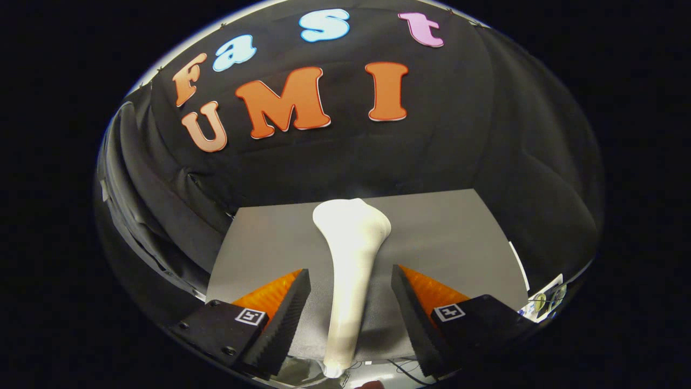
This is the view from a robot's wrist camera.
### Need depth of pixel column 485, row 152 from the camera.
732 millimetres

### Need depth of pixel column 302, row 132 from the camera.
701 millimetres

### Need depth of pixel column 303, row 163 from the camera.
815 millimetres

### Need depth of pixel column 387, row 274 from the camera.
221 millimetres

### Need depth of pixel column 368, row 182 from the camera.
902 millimetres

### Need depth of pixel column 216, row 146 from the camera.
688 millimetres

